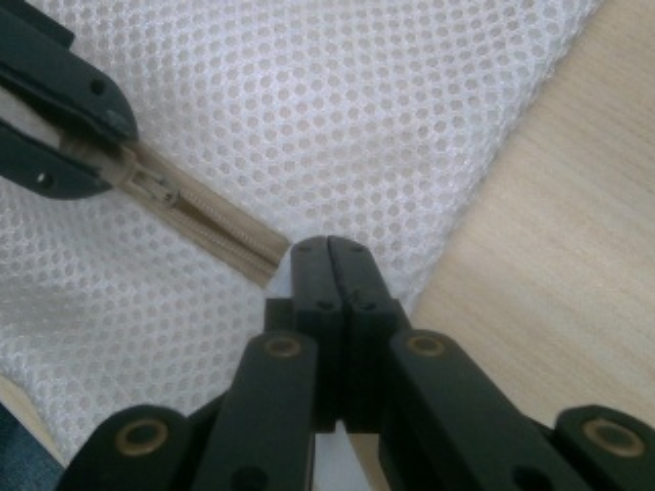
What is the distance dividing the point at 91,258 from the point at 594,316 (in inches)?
5.01

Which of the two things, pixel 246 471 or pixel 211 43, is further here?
pixel 211 43

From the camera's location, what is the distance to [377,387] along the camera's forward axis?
0.227 feet

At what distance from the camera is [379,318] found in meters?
0.067

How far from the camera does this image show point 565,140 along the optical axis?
11.5 centimetres

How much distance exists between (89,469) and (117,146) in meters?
0.070

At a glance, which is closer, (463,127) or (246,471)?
(246,471)

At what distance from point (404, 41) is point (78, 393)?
119mm

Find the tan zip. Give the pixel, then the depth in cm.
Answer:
[201,219], 11.2 cm

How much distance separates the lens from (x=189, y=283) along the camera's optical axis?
0.367ft

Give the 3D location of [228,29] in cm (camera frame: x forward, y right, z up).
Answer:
(11.9, -2.7, 5.9)

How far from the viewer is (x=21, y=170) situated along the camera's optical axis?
78mm

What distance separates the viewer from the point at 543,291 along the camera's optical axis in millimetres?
113

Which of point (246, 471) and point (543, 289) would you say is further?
point (543, 289)

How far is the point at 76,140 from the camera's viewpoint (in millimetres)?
87

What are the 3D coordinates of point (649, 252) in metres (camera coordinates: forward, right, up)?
(0.112, 0.076, -0.002)

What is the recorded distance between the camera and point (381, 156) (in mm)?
113

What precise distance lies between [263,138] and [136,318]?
2.25 inches
